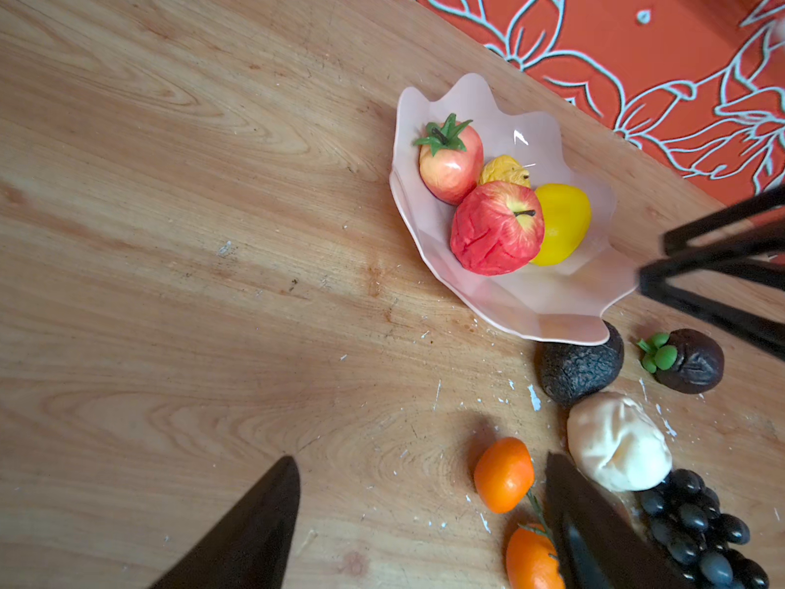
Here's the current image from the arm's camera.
From the camera's own point of view, is the fruit bowl at pixel (545, 303) toward its right or left?
[A] left
[B] right
Answer: B
If the robot shifts sideways to the camera's right, does it go toward or away from the dark avocado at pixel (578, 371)?
[A] away from
[B] toward
Answer: B
